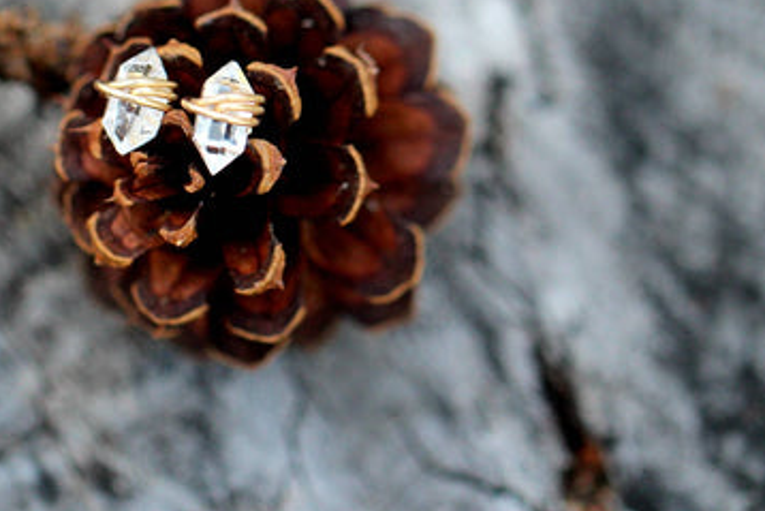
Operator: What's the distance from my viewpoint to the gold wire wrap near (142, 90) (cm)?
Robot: About 11.4cm.
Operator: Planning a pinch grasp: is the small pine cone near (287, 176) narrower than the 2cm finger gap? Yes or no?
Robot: No.
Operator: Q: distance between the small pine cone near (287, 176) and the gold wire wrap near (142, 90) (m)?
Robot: About 0.017m.
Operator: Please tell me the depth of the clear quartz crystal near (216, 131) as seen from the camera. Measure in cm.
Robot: About 11.1cm.
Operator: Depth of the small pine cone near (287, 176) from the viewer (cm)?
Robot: About 11.9cm.
